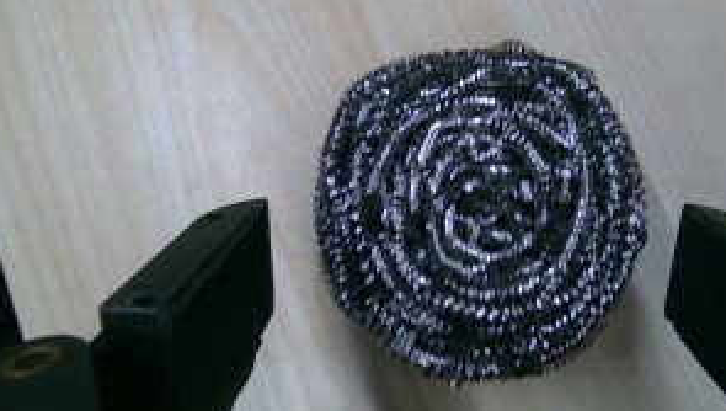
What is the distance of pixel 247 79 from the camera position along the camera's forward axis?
0.443 ft

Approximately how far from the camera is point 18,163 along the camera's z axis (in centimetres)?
14.3

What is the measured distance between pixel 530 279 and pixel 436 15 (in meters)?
0.074

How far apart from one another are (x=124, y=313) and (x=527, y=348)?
0.058 meters

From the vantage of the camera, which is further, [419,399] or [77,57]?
[77,57]

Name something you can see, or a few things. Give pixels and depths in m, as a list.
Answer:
- round steel-wool scourer (481, 210): 0.084 m

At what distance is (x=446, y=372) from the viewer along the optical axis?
0.292ft

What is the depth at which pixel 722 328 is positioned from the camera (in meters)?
0.075

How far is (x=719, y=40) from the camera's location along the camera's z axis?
0.113 metres

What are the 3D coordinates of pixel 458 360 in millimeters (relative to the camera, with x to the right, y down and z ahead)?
(16, 25, 87)

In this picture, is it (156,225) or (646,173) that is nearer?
(646,173)

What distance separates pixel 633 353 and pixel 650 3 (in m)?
0.080

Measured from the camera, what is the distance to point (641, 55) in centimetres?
11.7

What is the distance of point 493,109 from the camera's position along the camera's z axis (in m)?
0.084

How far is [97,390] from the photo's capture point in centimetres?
6.0

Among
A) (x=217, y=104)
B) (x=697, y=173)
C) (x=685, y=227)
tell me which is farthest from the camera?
(x=217, y=104)

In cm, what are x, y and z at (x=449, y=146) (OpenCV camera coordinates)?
(1.4, -1.0, 8.5)

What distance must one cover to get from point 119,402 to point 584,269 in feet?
0.218
